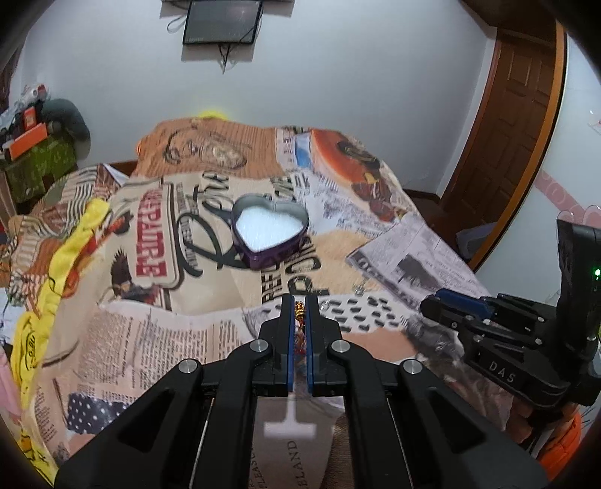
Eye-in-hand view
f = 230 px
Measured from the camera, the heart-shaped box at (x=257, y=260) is 262mm away.
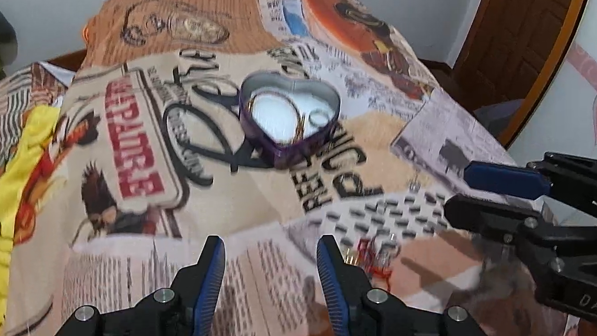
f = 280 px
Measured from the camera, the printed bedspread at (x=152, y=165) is 231mm away.
